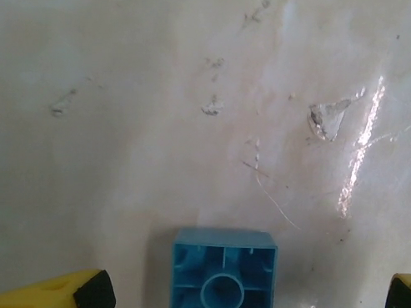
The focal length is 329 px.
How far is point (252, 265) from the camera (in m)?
0.108
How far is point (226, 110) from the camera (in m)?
0.121
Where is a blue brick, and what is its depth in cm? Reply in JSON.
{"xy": [222, 286], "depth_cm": 10.7}
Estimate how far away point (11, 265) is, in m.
0.117
